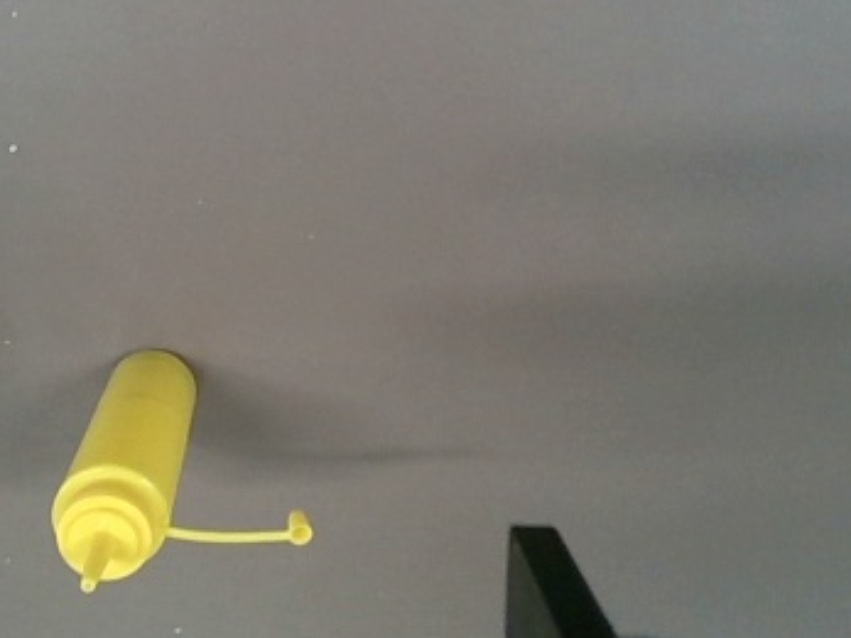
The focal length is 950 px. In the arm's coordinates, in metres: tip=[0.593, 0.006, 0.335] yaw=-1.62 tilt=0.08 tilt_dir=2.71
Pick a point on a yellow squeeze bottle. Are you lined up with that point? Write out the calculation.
Yellow squeeze bottle: at (111, 511)
Spot straight below the gripper: (292, 188)
Gap right in the image ≈ -0.069 m
Gap up in the image ≈ -0.103 m
Image right, in the arm's axes = (cos(yaw), sin(yaw)) = (cos(-1.62), sin(-1.62)) = (-0.049, -0.999)
Image up, in the arm's axes = (-sin(yaw), cos(yaw)) = (0.999, -0.049)
Move = gap right × image right + gap up × image up = -0.069 × (-0.049, -0.999) + (-0.103) × (0.999, -0.049) = (-0.100, 0.074) m
New position = tip + move = (0.593, 0.006) + (-0.100, 0.074) = (0.493, 0.080) m
Length of the move = √((-0.100)² + 0.074²) = 0.124 m
Lined up (within 0.02 m)? 0.124 ≥ 0.02, so no
